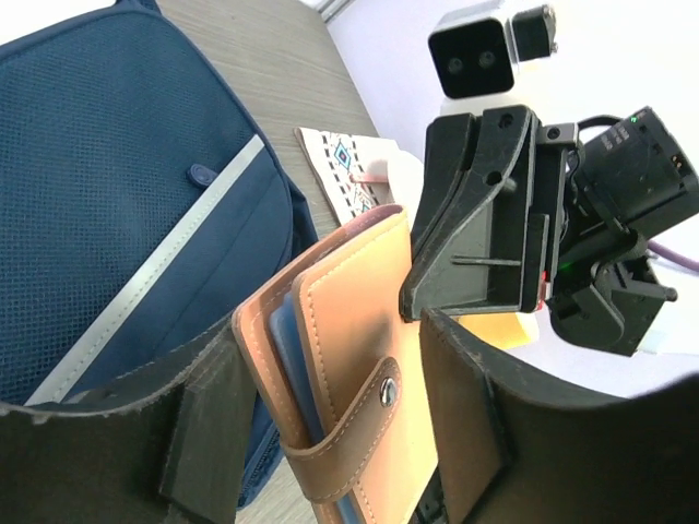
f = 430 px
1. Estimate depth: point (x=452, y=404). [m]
0.103 m
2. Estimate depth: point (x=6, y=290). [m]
0.151 m
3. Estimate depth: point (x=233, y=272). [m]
0.232 m
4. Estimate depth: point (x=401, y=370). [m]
0.159 m
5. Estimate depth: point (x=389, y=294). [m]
0.153 m
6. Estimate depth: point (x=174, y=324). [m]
0.197 m
